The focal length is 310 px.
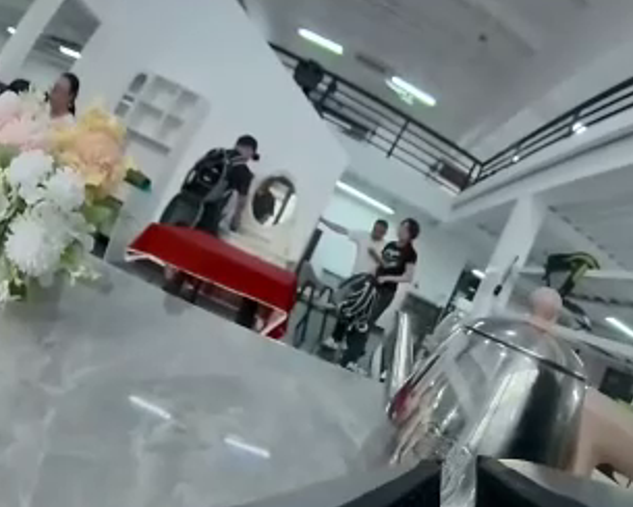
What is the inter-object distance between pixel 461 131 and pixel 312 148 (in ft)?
17.073

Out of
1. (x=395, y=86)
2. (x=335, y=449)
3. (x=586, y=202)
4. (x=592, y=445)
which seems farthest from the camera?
(x=395, y=86)

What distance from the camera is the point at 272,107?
12.118ft

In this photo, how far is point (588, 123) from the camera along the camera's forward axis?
243.3cm

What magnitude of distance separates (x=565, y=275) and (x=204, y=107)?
155.63 inches

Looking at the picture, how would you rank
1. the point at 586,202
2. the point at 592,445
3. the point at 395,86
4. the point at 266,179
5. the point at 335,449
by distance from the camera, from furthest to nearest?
the point at 395,86
the point at 266,179
the point at 586,202
the point at 335,449
the point at 592,445

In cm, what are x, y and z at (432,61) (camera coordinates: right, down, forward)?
(214.9, -426.5, 615.8)

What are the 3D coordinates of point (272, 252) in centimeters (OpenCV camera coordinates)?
(-46.7, -1.4, 359.1)

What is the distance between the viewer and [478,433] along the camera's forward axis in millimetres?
132

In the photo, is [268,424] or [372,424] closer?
[268,424]

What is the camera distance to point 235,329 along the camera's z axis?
628mm

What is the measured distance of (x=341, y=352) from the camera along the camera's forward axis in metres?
3.441

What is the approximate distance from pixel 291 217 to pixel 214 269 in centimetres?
213.2

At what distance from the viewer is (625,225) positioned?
7.406 ft

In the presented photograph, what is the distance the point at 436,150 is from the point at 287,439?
591.6 centimetres

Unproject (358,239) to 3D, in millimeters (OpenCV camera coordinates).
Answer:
(466, -161, 3702)

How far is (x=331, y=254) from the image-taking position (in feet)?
17.854

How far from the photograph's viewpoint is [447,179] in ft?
17.312

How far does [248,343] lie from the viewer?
577 millimetres

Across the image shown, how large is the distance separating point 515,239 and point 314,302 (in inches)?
91.86

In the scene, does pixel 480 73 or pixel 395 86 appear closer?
pixel 480 73

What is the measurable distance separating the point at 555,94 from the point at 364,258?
4.028m
